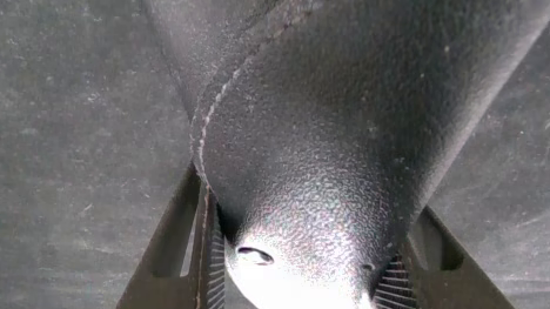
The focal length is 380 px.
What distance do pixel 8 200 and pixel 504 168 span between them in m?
0.18

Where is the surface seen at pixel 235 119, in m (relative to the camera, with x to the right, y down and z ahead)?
(-0.008, -0.007, 0.074)

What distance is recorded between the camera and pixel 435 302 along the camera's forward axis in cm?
7.5

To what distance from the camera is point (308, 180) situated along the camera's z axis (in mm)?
78

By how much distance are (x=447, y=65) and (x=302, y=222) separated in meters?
0.05

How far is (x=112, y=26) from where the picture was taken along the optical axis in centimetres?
8.9

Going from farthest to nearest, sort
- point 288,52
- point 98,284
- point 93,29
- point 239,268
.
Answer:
point 98,284 > point 239,268 > point 93,29 > point 288,52

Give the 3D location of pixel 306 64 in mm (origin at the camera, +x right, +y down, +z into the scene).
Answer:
(5, -14, 62)

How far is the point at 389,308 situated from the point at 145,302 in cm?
5.7

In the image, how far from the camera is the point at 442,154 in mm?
73

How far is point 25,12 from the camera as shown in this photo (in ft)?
0.28

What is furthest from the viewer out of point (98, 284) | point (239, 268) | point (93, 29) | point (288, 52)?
point (98, 284)

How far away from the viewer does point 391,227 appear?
8.5 cm

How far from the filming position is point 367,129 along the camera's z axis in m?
0.07

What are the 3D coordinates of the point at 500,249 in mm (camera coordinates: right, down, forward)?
(118, 50, 202)

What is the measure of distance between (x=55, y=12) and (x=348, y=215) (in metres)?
0.08

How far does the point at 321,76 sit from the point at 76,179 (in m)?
0.10

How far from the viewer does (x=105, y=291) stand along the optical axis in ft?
0.61

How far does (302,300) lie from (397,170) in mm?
59

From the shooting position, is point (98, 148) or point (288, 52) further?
point (98, 148)

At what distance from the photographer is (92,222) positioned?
0.465ft

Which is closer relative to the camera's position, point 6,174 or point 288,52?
point 288,52
